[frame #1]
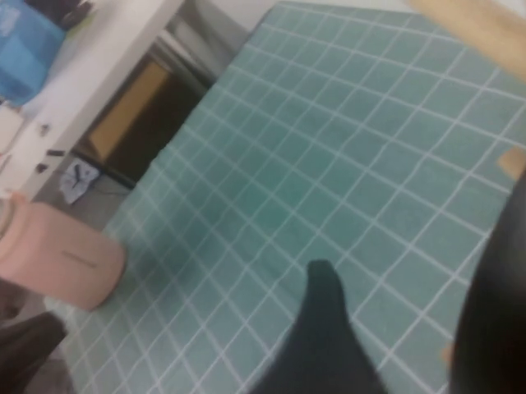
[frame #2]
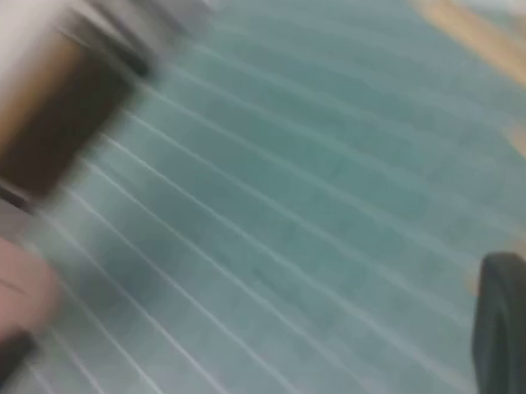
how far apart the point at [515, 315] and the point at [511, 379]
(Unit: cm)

1.3

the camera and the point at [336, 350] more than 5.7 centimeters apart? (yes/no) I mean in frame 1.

Yes.

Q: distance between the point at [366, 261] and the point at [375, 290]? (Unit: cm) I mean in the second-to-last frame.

2.7

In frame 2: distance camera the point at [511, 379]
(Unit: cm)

8.0

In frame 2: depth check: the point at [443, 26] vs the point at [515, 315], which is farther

point at [443, 26]

